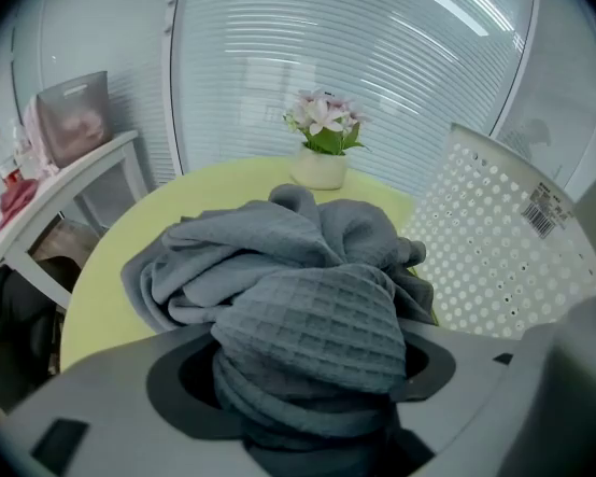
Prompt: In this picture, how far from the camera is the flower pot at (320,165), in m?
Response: 0.31 m

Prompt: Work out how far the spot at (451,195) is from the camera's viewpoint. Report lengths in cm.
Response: 17 cm

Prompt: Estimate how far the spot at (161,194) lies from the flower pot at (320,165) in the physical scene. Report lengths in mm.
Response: 316 mm

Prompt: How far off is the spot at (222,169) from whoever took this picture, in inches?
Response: 14 in

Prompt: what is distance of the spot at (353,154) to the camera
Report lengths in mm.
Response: 480 mm

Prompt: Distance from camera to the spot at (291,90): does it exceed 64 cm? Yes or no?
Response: no

